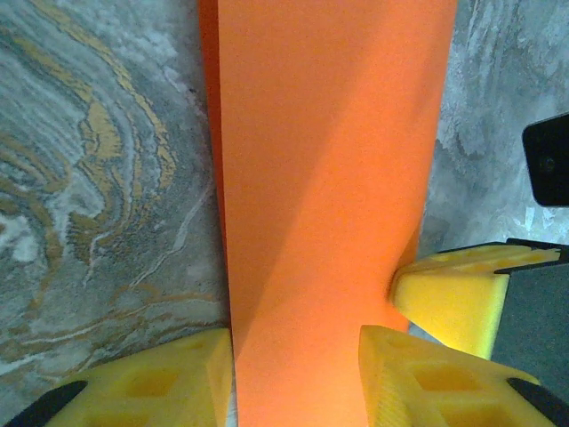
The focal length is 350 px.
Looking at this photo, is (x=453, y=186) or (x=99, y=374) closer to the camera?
(x=99, y=374)

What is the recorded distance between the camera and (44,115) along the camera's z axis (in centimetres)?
5.5

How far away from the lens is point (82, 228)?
6.3 cm

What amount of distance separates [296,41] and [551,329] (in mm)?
128

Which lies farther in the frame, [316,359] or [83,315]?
[316,359]

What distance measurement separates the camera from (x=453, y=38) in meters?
0.14

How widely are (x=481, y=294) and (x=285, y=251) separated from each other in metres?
0.07

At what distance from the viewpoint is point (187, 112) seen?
7.1 cm

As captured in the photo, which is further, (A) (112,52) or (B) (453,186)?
(B) (453,186)

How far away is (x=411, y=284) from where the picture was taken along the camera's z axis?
13.9 centimetres

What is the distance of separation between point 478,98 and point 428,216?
2.45 inches

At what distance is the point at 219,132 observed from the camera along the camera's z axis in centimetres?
7.7

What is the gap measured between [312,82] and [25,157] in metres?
0.07

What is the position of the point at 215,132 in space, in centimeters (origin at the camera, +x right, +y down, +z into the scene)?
(-1.6, -1.8, 7.7)

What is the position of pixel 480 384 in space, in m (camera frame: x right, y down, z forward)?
(0.034, 0.031, 0.062)

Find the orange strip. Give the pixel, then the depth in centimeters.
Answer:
(329, 177), 10.5 centimeters

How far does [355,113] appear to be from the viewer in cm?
10.5

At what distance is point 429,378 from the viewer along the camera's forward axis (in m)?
0.07
